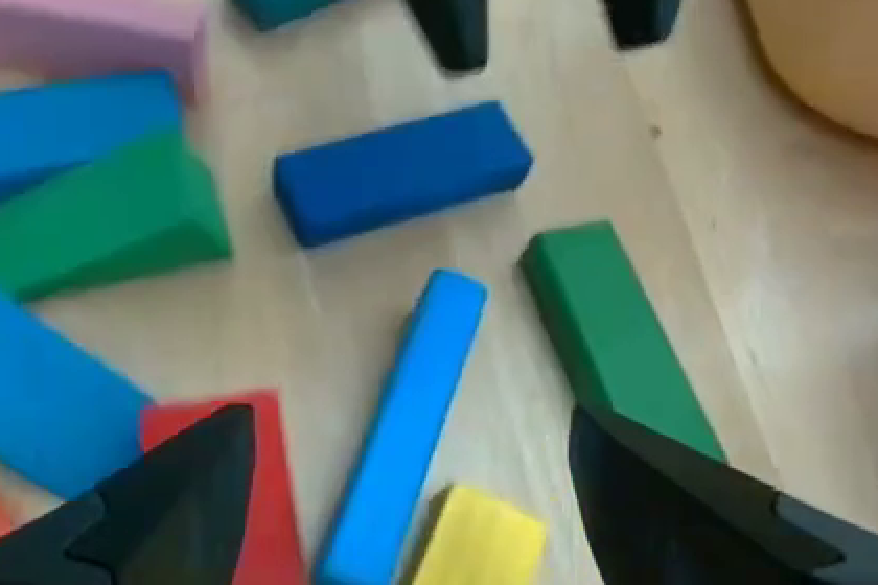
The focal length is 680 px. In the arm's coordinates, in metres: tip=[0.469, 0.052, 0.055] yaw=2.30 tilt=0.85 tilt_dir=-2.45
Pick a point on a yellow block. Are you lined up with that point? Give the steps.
Yellow block: pixel (460, 581)
Where the gripper would land if lowered vertically: (392, 479)
Offset right in the picture: about 0.015 m
Offset up in the picture: about -0.019 m
Picture right, in the arm's axes = (cos(yaw), sin(yaw)) = (cos(2.30), sin(2.30)) = (-0.666, 0.746)
Picture up, in the arm's axes = (-sin(yaw), cos(yaw)) = (-0.746, -0.666)
Move = offset right * picture right + offset up * picture up = 0.015 * (-0.666, 0.746) + (-0.019) * (-0.746, -0.666) = (0.004, 0.024) m
Goal = tip + move = (0.469, 0.052) + (0.004, 0.024) = (0.473, 0.076) m
Length of the move = sqrt(0.004^2 + 0.024^2) = 0.024 m
Lined up (within 0.02 m)? 0.024 >= 0.02, so no
